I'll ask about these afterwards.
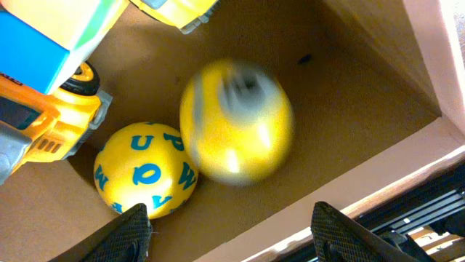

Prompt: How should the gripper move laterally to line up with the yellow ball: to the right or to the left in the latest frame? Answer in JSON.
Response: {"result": "left"}

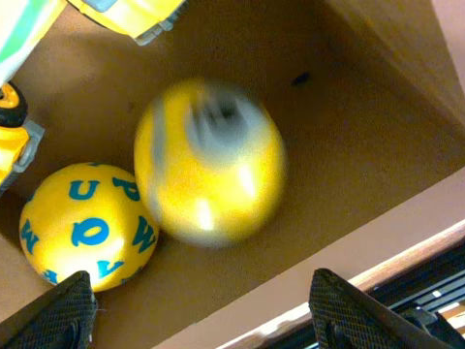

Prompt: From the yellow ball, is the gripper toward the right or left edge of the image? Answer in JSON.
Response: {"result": "right"}

